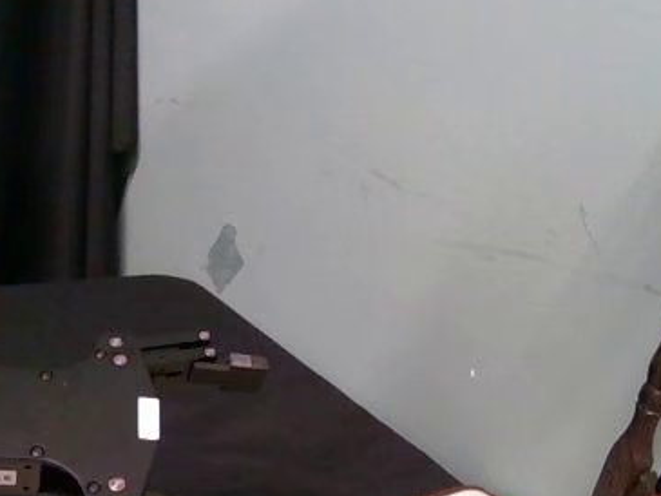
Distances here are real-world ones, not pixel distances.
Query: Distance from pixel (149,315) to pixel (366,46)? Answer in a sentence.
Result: The Euclidean distance from pixel (366,46) to pixel (149,315) measures 32.6 cm.
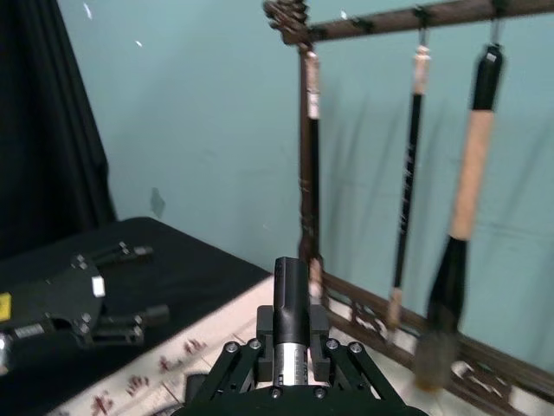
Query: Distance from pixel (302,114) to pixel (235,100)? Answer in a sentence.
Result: The Euclidean distance from pixel (235,100) to pixel (302,114) measures 23.7 cm.
